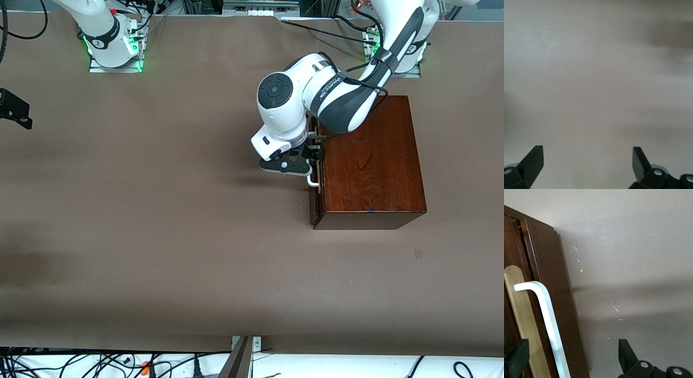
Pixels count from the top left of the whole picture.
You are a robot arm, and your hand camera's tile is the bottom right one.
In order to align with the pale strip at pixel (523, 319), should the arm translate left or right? Left
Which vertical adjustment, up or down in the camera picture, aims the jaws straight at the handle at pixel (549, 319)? Up
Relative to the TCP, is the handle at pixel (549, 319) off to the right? No
